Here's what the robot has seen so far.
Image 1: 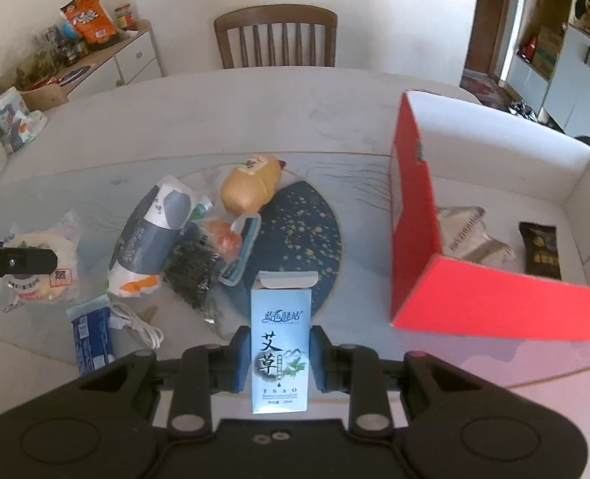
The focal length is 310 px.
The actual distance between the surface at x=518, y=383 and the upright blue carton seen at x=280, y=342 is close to 233 mm.
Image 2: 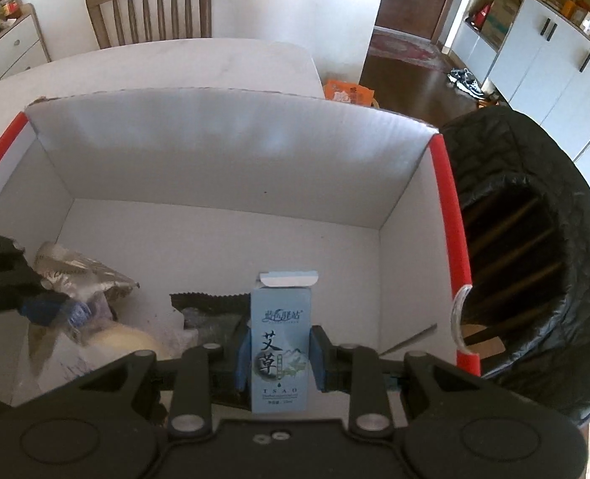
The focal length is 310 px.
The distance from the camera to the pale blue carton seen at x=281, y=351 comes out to 120 mm.
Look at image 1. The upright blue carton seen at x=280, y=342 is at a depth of 119 mm.
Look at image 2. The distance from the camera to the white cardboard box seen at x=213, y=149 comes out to 181 mm.
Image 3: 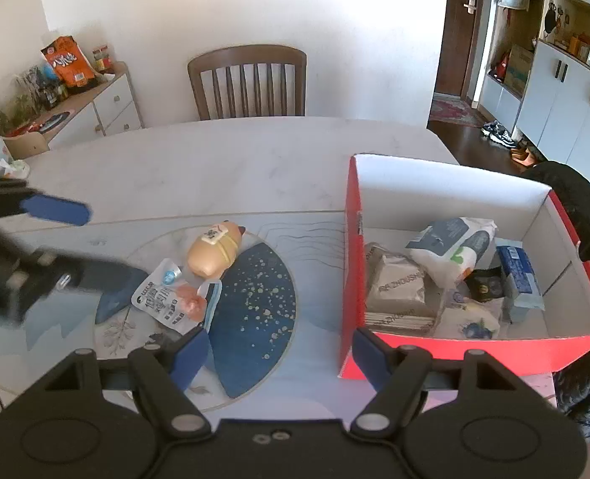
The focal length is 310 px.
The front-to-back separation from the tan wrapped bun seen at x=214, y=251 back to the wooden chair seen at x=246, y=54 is 676 mm.
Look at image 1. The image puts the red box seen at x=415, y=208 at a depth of 216 mm.
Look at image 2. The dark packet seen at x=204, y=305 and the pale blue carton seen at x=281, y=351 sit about 65 mm from each other.
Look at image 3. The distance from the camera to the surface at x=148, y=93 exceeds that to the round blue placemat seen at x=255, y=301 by 781 mm.
